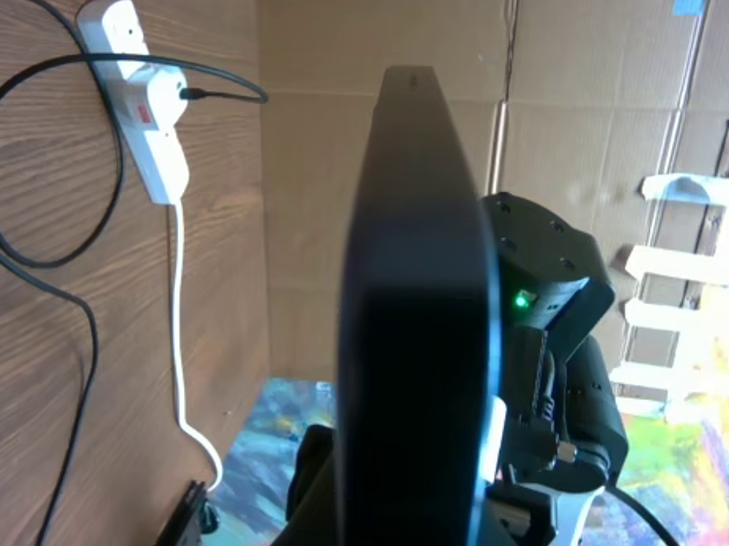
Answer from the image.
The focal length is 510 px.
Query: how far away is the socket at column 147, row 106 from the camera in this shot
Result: 461 mm
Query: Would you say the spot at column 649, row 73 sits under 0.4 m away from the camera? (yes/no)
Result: no
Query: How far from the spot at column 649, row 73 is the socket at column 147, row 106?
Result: 792 mm
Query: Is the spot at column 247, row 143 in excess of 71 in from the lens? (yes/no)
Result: no
